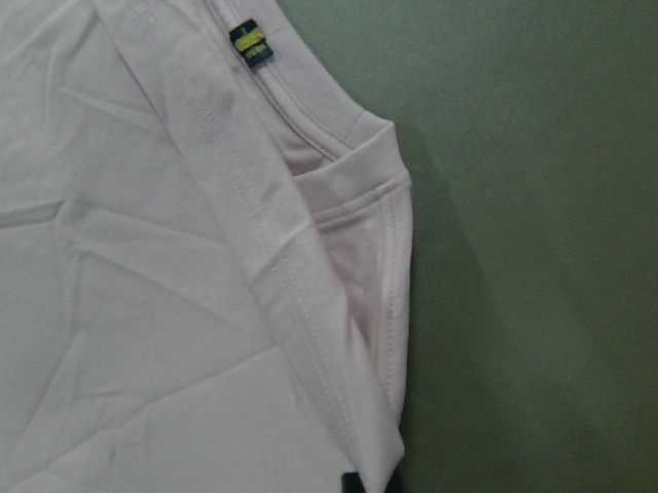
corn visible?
No.

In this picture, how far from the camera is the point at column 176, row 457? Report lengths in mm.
Approximately 196 millimetres.

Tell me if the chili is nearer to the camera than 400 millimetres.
No chili in this image.

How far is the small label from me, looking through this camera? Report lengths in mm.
Approximately 190 millimetres.

